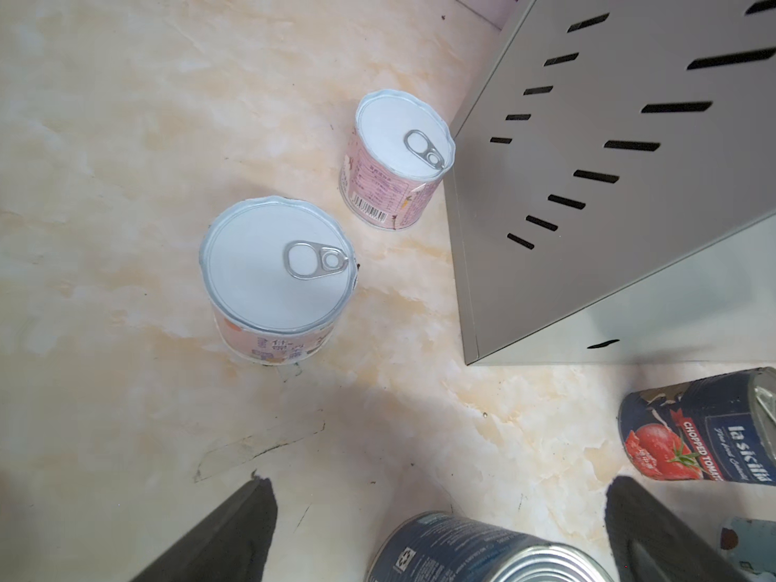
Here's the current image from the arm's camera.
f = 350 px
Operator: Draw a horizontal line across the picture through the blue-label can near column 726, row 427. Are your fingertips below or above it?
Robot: below
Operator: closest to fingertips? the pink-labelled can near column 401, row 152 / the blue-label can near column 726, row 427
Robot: pink-labelled can
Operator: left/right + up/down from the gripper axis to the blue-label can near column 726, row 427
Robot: 0.202 m to the right, 0.095 m down
